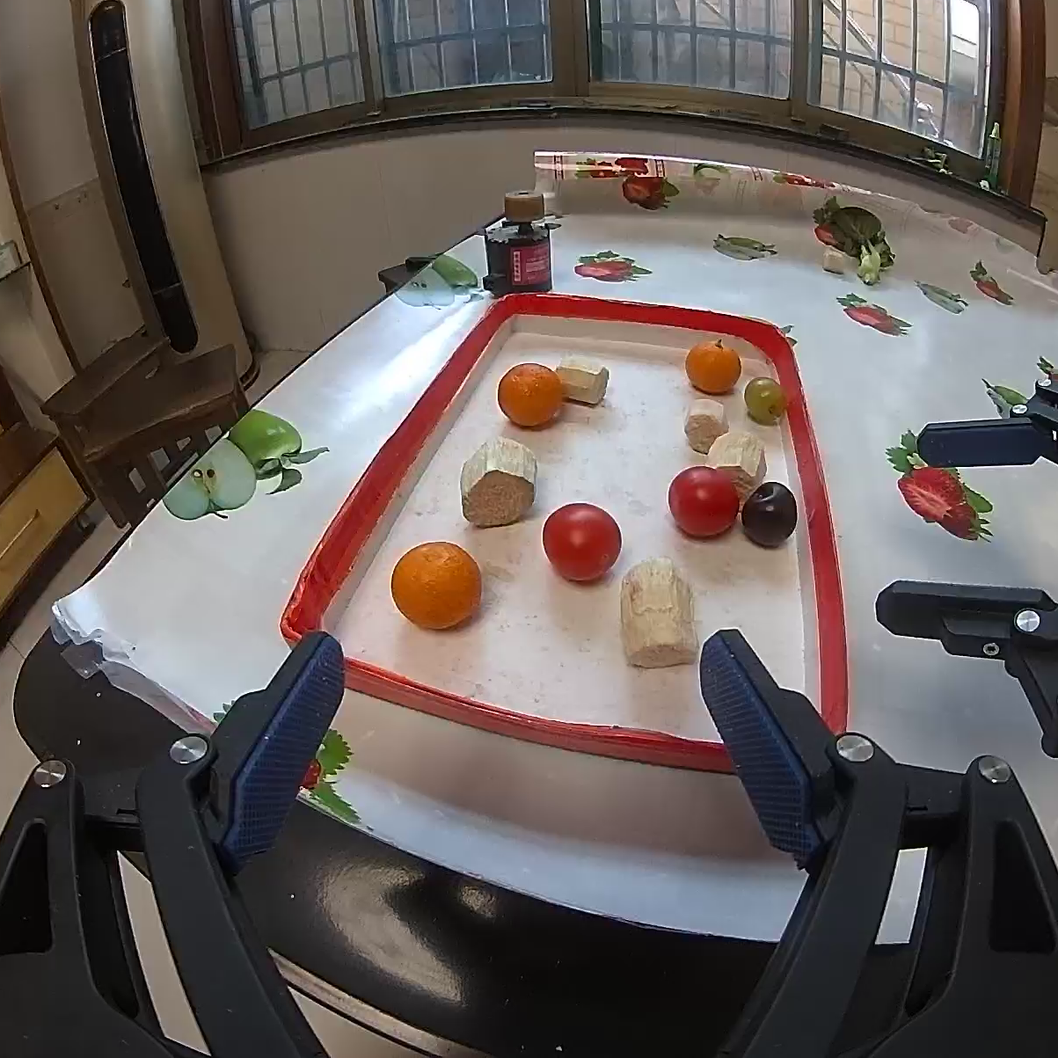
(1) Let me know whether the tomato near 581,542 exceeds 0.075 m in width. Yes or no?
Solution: No.
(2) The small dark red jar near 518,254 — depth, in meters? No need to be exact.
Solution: I'd say 0.43 m.
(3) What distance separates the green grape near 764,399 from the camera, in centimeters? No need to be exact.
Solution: 29 cm.
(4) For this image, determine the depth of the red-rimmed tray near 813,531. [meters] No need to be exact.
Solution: 0.22 m or so.
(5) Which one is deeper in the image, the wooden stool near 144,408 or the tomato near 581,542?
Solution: I think the wooden stool.
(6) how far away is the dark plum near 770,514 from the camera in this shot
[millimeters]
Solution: About 222 mm from the camera.
